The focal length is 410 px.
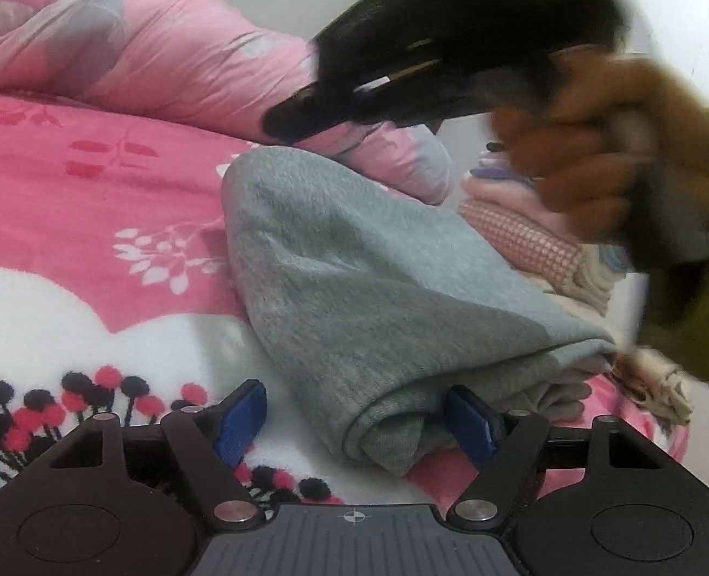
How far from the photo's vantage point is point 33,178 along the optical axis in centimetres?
22.2

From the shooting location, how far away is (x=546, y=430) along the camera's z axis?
0.088 meters

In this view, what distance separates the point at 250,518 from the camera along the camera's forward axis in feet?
0.196

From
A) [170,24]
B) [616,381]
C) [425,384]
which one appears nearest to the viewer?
[425,384]

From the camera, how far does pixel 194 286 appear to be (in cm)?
20.7

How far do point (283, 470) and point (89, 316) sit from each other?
10.1 centimetres

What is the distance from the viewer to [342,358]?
14.9cm

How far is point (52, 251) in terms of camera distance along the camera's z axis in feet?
0.545

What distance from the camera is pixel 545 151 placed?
0.155 meters

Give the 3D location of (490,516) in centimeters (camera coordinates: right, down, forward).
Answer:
(2.3, 3.9, 5.9)

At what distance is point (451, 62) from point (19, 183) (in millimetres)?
280

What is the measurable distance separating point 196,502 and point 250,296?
0.134 m

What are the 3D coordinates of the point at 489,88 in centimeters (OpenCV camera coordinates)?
(6.5, -9.6, 17.3)

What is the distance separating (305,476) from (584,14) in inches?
7.86

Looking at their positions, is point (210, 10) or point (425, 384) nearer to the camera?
point (425, 384)

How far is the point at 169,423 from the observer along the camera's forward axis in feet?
0.297

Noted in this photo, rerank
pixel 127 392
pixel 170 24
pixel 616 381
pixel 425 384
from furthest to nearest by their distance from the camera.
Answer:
pixel 170 24, pixel 616 381, pixel 425 384, pixel 127 392

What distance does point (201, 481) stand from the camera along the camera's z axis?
0.069 meters

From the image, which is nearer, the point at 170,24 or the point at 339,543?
the point at 339,543

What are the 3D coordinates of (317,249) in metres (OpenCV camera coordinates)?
(-0.020, -0.021, 0.222)

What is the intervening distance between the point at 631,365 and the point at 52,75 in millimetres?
859

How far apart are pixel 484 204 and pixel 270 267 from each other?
1.951 ft

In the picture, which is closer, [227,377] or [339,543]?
[339,543]
